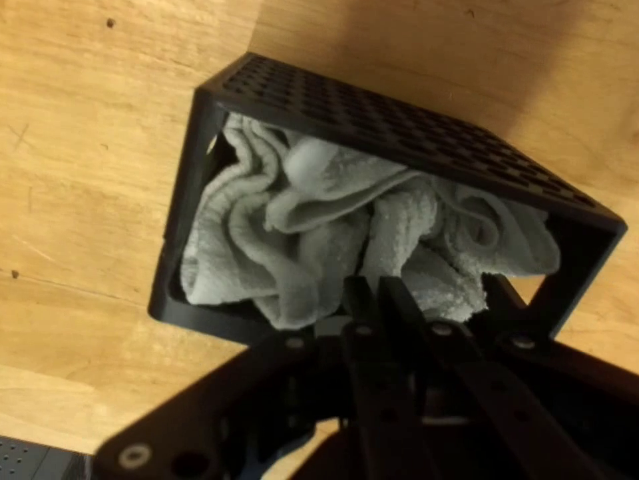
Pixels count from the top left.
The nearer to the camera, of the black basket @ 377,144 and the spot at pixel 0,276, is the black basket @ 377,144.
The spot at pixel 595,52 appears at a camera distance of 26 centimetres.
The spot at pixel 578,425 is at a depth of 11 centimetres.
